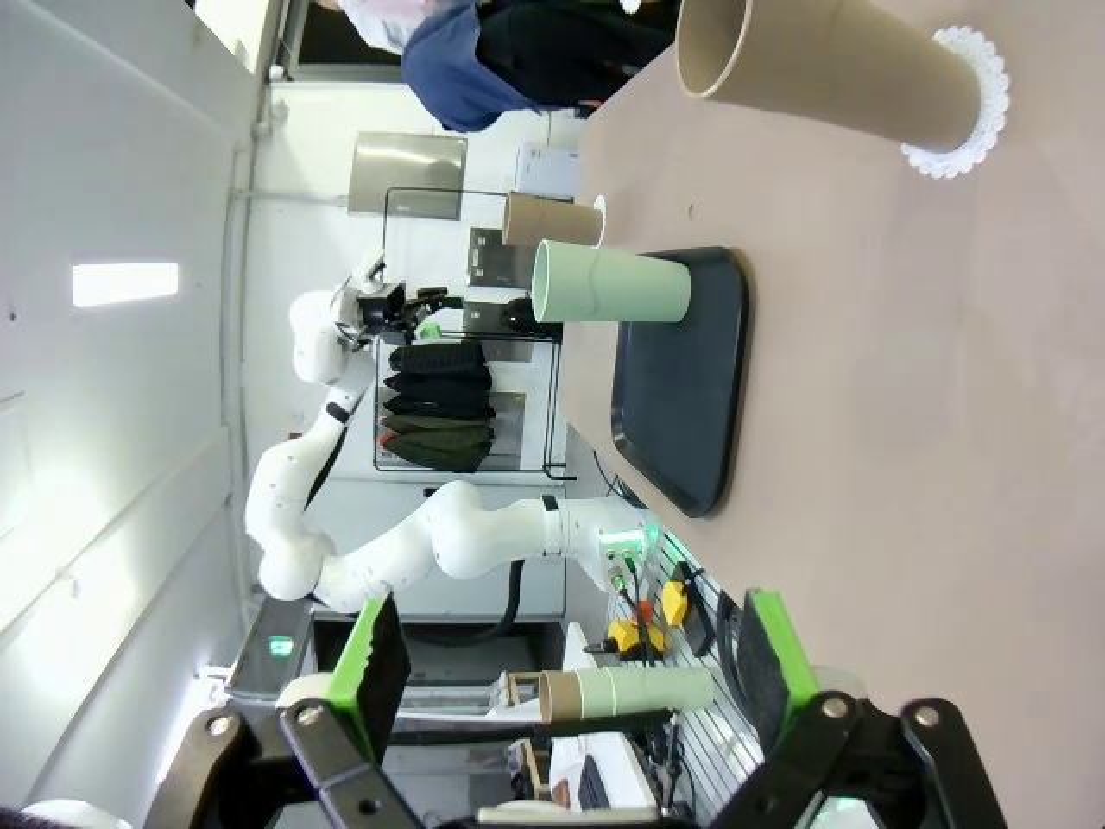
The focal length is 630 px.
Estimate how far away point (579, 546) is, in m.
1.107
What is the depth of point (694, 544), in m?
0.621
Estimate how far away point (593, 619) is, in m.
3.770
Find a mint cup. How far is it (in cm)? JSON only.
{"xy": [580, 284], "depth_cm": 60.4}
